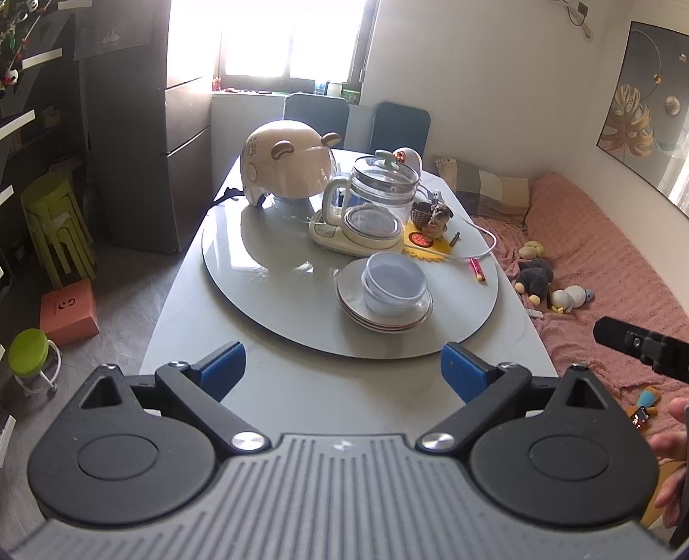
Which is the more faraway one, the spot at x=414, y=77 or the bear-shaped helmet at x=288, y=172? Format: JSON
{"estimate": "spot at x=414, y=77"}

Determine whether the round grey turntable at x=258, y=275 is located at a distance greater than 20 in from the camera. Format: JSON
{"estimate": true}

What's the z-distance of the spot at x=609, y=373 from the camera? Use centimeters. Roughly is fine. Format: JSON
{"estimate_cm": 107}

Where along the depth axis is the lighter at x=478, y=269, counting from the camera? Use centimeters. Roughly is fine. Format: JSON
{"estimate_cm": 82}

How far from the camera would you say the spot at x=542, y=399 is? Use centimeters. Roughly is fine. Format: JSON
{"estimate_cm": 8}

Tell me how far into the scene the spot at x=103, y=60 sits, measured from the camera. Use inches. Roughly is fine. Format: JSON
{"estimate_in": 38}

